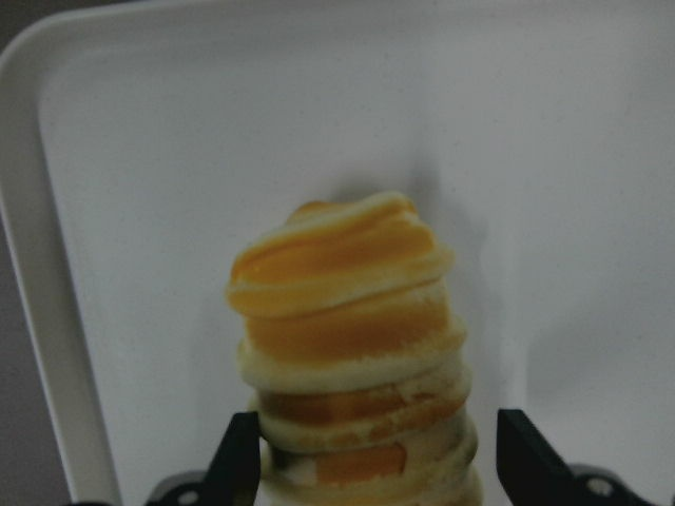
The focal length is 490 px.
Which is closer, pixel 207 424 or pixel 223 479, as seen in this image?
pixel 223 479

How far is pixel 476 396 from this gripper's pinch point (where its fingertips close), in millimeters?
37

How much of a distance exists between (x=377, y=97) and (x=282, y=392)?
90mm

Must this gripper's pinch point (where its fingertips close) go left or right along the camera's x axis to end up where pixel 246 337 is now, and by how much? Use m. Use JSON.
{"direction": "left", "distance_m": 0.038}

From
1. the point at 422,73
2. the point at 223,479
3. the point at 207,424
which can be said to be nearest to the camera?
the point at 223,479

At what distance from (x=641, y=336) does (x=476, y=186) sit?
0.245ft

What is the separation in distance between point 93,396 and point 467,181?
0.149m

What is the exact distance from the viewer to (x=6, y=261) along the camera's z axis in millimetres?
167

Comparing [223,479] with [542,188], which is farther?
[542,188]

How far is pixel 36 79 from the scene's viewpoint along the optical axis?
5.88 inches

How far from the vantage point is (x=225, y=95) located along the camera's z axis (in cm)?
15.0

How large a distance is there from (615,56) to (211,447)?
18.4 cm

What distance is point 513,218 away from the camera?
6.05 inches

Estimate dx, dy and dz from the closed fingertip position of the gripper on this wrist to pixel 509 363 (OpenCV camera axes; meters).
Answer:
(0.045, -0.022, 0.004)

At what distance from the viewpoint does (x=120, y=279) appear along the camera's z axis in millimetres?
165

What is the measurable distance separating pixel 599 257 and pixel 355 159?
0.083 metres

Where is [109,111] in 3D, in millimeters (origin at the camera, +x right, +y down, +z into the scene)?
(-74, -44, 153)

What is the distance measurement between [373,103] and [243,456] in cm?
10.7

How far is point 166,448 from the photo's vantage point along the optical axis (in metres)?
0.177

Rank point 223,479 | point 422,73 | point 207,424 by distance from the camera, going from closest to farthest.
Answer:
point 223,479 → point 422,73 → point 207,424

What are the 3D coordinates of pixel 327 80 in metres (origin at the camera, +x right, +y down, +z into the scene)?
(-0.005, -0.051, 0.148)

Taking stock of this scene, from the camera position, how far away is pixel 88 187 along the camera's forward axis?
15.8 centimetres

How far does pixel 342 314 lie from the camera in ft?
0.400

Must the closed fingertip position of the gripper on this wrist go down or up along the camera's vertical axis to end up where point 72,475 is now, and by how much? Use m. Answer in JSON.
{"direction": "down", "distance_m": 0.019}

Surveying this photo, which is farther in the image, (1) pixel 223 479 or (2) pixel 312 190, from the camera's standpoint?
(2) pixel 312 190

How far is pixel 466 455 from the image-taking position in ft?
0.438

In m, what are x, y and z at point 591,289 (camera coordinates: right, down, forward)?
(0.080, 0.013, 0.157)
